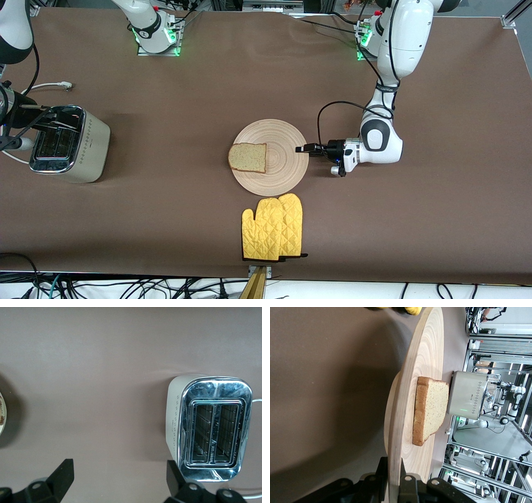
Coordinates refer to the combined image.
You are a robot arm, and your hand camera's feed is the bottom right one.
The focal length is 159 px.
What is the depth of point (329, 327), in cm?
13.6
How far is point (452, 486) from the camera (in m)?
0.107
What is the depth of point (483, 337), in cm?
122.4
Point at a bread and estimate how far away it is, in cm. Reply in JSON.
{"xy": [432, 409], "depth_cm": 20.4}
